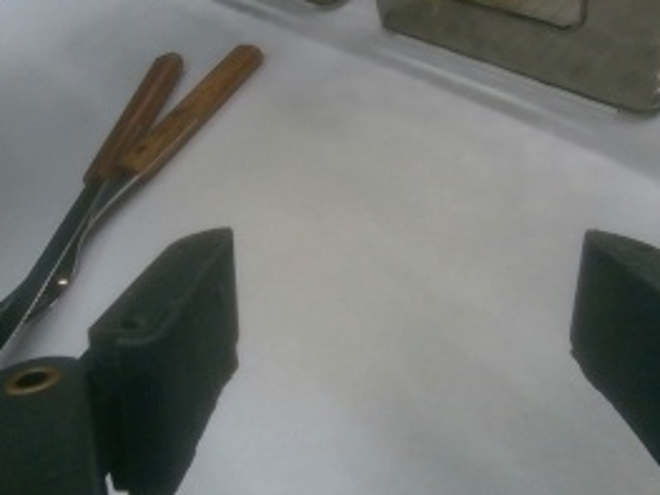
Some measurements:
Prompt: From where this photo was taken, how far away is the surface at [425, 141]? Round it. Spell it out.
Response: Nine inches.

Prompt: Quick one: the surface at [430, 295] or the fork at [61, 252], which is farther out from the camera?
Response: The fork at [61, 252].

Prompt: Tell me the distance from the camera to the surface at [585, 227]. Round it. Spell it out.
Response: Eight inches.

